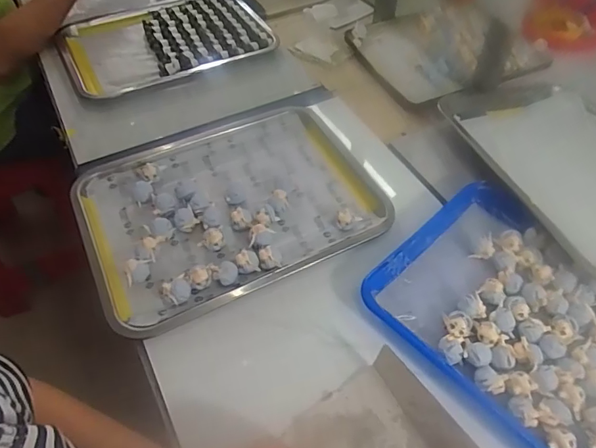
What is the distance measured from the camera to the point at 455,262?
1.787ft

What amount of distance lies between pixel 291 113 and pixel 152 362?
417 mm

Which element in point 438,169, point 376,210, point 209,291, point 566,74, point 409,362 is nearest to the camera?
point 409,362

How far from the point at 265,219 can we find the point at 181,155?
7.13 inches

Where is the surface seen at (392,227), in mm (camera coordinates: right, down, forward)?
(115, 5, 556)

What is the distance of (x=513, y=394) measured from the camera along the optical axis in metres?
0.429

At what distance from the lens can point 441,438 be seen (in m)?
0.405

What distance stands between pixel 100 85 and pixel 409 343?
65.7 cm

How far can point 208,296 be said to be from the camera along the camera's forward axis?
0.508m

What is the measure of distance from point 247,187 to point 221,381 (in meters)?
0.253

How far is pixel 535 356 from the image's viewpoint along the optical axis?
0.451 m

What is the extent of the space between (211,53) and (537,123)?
1.871ft

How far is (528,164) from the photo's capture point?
0.631 meters

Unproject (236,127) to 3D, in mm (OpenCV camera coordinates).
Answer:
(-93, -145, 690)

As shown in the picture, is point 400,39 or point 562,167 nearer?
point 562,167

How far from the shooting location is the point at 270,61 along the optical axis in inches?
32.51

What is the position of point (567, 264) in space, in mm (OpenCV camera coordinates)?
(307, 46, 519)

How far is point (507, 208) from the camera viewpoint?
57.3 centimetres

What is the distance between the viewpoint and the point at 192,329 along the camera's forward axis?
48.9 centimetres

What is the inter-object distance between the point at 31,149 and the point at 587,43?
48.27 inches

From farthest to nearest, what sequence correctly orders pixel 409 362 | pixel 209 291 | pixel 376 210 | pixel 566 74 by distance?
pixel 566 74 → pixel 376 210 → pixel 209 291 → pixel 409 362

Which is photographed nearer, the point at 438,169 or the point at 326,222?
the point at 326,222

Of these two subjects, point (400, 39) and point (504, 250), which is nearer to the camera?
point (504, 250)
